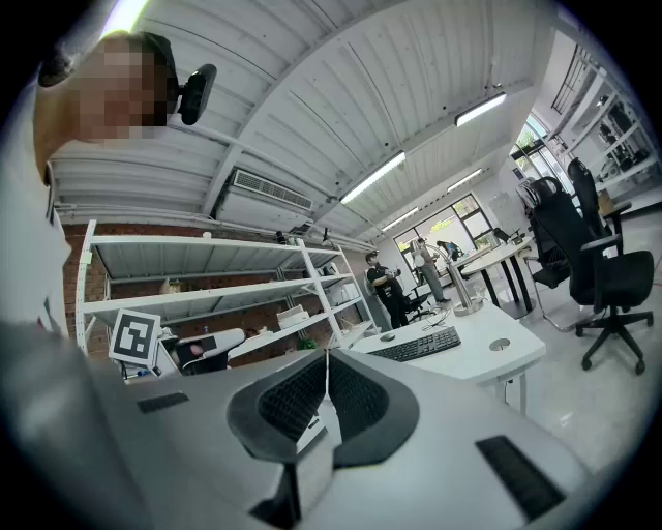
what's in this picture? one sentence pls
A fisheye view from behind a black-and-grey gripper in a bright workshop-style office, with white shelves, desks, office chairs and a few people, one of them close to the camera with a blurred face.
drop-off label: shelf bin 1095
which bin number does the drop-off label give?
Bin 1095
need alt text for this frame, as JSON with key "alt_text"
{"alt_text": "Wide-angle gripper camera view of a white-ceilinged office with shelving, desks and people"}
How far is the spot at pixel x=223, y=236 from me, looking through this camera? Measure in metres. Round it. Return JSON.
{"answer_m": 1.8}
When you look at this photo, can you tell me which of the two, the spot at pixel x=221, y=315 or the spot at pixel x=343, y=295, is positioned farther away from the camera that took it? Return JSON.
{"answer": "spot at pixel x=343, y=295"}
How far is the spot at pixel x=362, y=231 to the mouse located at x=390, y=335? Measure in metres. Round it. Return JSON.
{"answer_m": 4.0}
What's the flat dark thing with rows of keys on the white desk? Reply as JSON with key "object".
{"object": "keyboard"}
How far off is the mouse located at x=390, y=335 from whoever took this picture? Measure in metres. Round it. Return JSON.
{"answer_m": 0.8}
